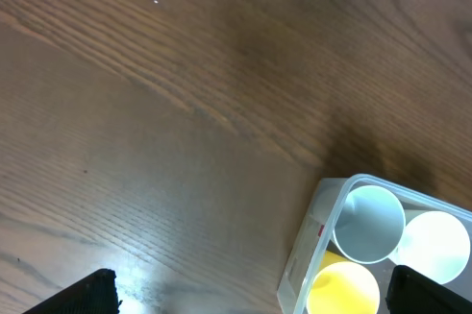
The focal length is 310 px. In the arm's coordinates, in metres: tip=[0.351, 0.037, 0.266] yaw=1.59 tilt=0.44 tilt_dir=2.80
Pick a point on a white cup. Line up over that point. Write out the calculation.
White cup: pixel (433, 250)
Spot straight below the gripper: (207, 190)
Offset right in the image ≈ 0.231 m
Offset up in the image ≈ -0.054 m
Image right, in the arm's axes = (cos(yaw), sin(yaw)) = (cos(1.59), sin(1.59)) = (-0.019, 1.000)
Image up, in the arm's axes = (-sin(yaw), cos(yaw)) = (-1.000, -0.019)
Move = offset right × image right + offset up × image up = 0.231 × (-0.019, 1.000) + (-0.054) × (-1.000, -0.019) = (0.050, 0.232) m
Goal = tip + move = (0.351, 0.037) + (0.050, 0.232) = (0.401, 0.269) m
Distance to move = √(0.050² + 0.232²) = 0.237 m
Lined up before moving (within 0.02 m)? 0.237 ≥ 0.02, so no
